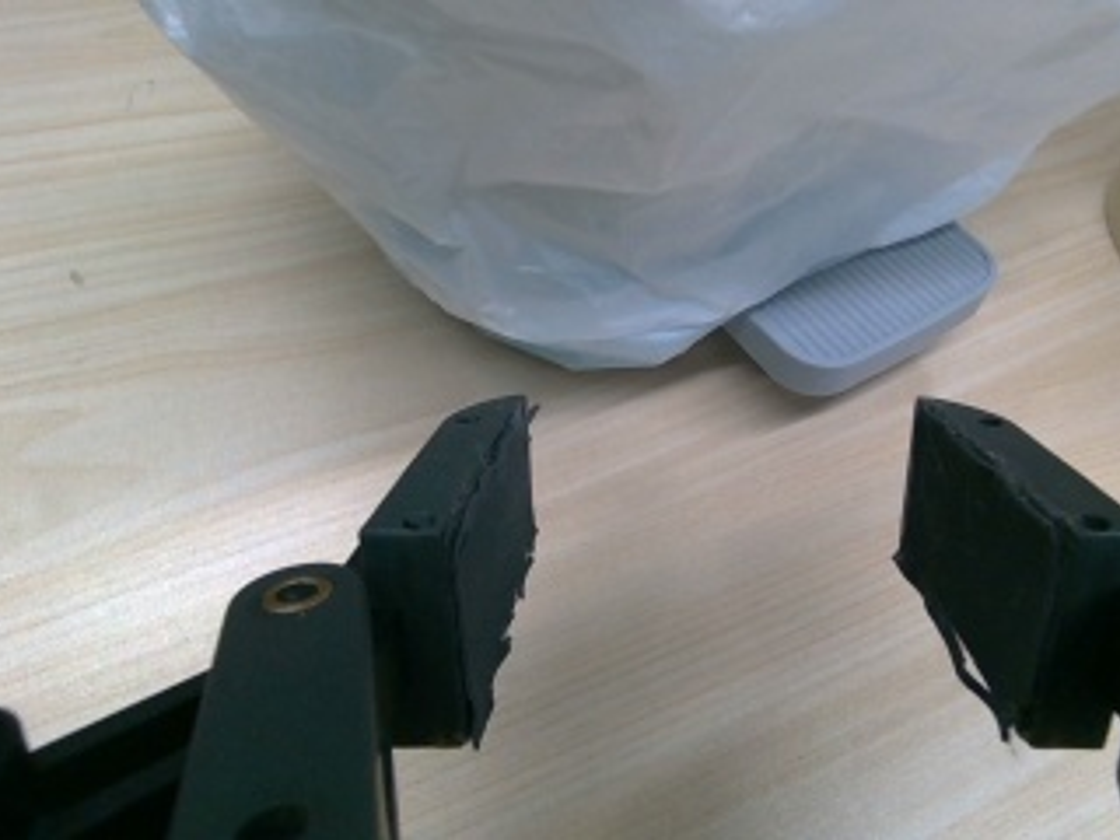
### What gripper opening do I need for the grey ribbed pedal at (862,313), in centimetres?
2.7 centimetres

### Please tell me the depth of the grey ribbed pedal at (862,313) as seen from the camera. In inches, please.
6.8 inches

